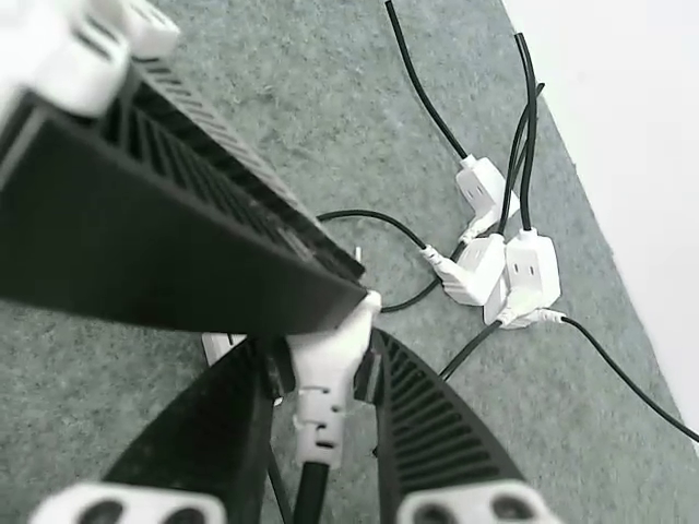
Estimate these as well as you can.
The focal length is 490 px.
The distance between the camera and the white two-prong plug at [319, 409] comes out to 0.12 m.
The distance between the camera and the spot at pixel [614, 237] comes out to 0.49 m.
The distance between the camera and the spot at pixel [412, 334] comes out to 0.34 m.
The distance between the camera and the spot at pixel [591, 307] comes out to 0.45 m.
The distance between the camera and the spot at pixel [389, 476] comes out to 0.09 m.
